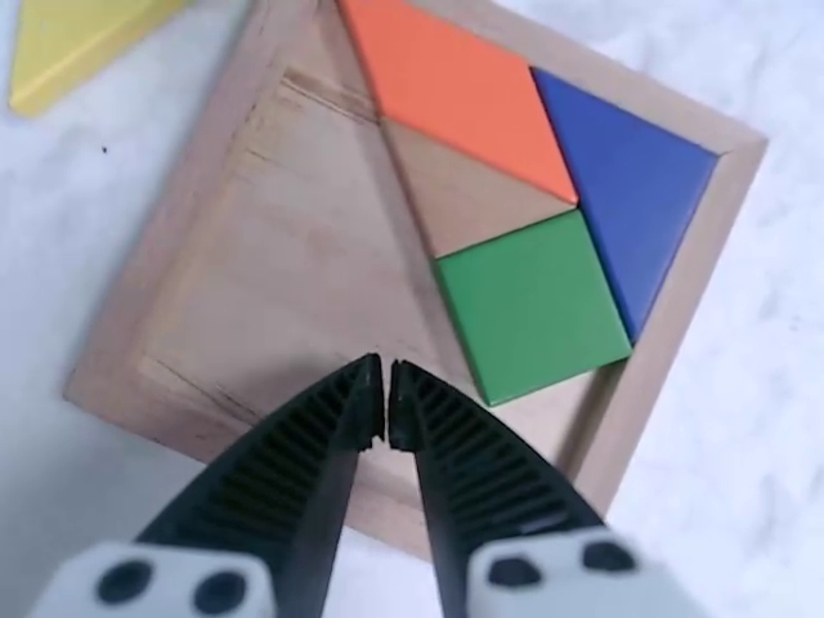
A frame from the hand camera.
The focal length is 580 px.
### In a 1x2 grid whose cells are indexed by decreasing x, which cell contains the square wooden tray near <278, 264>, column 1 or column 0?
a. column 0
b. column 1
b. column 1

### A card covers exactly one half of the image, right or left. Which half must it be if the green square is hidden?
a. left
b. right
b. right

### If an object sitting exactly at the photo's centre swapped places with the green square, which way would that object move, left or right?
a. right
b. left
a. right

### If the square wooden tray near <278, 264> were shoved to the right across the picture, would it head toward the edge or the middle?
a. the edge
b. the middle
b. the middle

